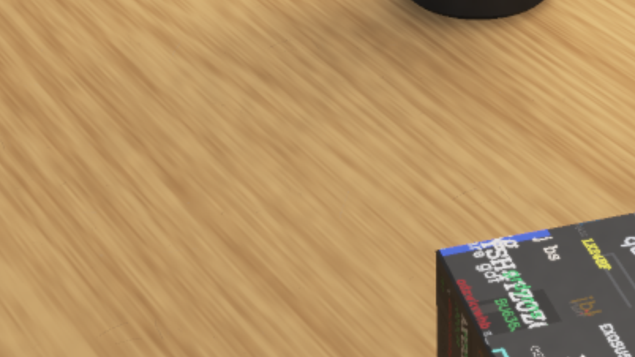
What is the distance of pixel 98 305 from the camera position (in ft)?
2.212

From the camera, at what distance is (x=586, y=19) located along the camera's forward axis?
869mm

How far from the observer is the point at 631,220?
41.4cm

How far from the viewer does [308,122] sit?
0.791 meters
